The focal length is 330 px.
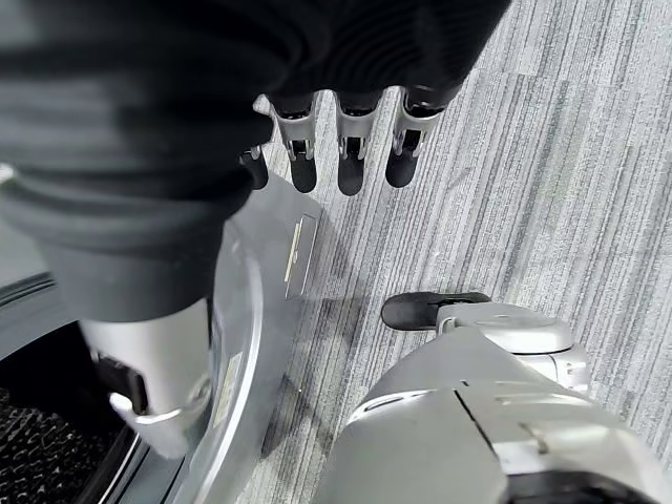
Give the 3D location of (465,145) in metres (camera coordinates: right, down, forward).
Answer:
(0.248, -0.208, 0.567)

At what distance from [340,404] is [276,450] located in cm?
17.0

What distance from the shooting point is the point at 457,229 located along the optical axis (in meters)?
0.575

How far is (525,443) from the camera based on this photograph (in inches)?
3.30

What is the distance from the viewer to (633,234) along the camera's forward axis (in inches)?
20.81

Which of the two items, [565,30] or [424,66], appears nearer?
[424,66]

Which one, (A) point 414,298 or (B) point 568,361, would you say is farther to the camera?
(A) point 414,298

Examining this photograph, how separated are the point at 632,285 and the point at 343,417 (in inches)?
21.08

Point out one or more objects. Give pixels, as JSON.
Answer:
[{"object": "washer", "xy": [257, 305]}]

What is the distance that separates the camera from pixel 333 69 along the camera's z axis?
74 mm

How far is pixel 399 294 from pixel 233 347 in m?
0.319

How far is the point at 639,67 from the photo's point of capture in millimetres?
513

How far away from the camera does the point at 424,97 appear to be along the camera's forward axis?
0.106 meters

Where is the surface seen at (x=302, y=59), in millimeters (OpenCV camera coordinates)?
(-3, -41, 65)

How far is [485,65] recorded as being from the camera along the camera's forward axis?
55.5cm

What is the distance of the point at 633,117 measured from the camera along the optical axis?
1.704 ft

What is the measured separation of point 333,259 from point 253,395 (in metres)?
0.273

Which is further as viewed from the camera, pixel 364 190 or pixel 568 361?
pixel 364 190
